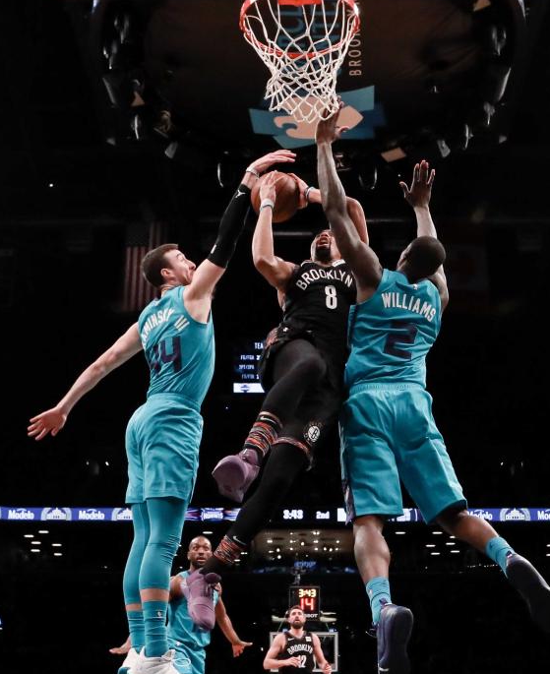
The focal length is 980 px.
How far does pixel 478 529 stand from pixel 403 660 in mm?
780

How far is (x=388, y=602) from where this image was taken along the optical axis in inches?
171

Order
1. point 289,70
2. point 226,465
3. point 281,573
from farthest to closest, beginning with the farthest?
point 281,573 > point 289,70 > point 226,465

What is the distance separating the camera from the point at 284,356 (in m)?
4.85

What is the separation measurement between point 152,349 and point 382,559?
181 centimetres

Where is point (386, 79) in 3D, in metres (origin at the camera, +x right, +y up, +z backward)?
(1.13, 2.62, -9.98)

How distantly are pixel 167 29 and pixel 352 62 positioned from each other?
1.84 meters

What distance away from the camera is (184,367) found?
5.39 metres

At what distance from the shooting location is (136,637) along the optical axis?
521 centimetres

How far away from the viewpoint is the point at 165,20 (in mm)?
9472

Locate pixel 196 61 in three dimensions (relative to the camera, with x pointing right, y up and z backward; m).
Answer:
(-0.79, 2.77, -9.90)

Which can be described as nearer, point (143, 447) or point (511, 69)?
point (143, 447)

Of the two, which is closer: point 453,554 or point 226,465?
point 226,465

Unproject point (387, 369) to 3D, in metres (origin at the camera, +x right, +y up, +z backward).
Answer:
(0.55, -0.16, -4.79)

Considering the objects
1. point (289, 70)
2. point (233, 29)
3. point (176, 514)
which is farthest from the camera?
point (233, 29)

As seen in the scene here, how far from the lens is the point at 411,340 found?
191 inches

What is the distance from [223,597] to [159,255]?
2244 cm

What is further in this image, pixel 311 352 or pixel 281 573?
pixel 281 573

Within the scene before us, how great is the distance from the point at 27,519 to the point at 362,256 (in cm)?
2298

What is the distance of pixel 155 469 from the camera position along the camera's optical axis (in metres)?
5.08

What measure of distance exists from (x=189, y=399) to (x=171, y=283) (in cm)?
77

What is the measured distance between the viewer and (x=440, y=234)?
1793 cm

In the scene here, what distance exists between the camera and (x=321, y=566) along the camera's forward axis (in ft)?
88.8
